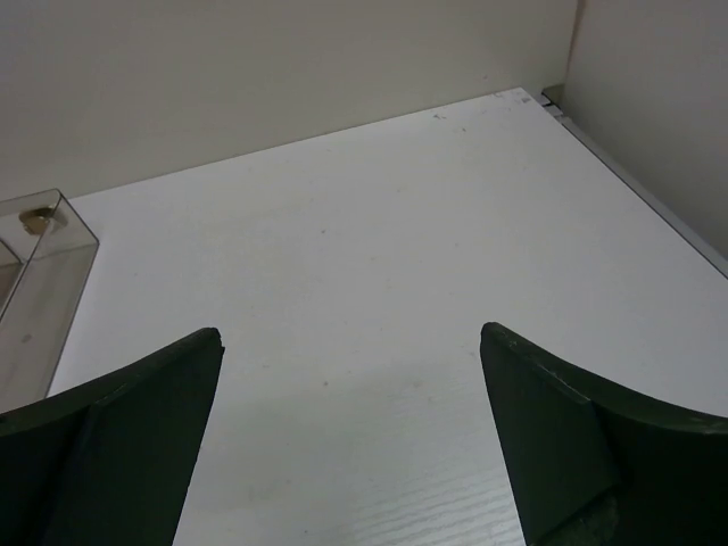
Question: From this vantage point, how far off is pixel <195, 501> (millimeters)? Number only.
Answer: 260

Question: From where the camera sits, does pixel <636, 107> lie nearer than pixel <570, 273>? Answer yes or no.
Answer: No.

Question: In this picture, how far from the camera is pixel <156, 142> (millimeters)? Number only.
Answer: 486

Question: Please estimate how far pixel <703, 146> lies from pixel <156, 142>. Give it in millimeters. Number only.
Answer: 520

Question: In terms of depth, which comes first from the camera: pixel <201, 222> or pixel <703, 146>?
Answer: pixel <703, 146>

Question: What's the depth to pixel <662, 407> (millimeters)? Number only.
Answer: 78

